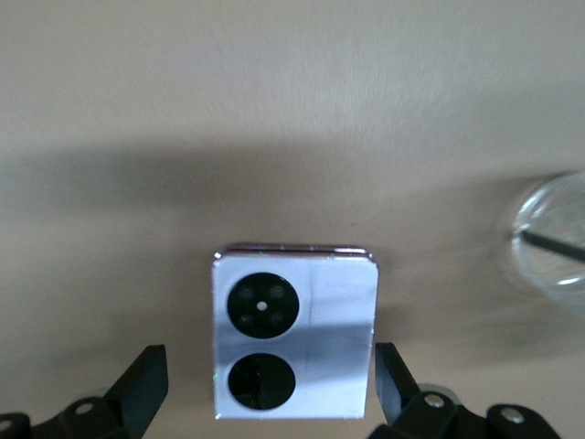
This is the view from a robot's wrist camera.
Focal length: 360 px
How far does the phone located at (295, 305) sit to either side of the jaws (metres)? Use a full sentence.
The side offset from the fingertips to the phone located at (295, 305) works out to 0.011 m to the right.
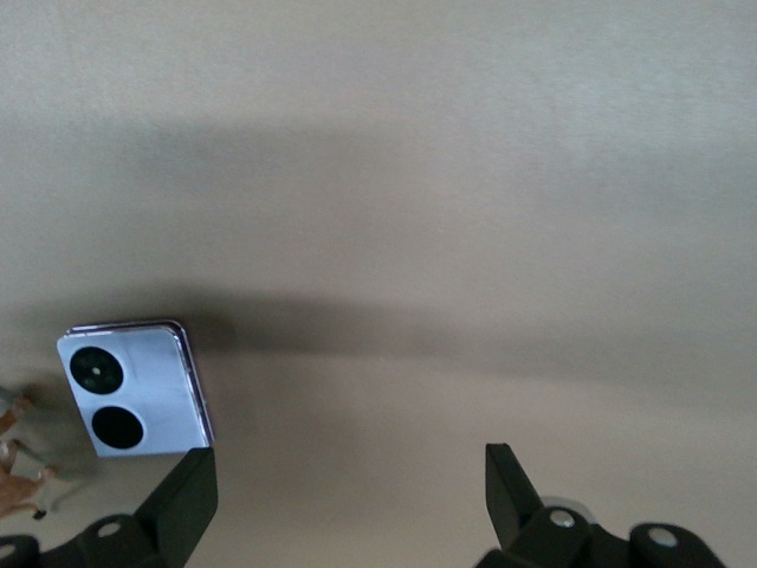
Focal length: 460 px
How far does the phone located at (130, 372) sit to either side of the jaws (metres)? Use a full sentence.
The side offset from the fingertips to the phone located at (130, 372) works out to 0.131 m to the left.
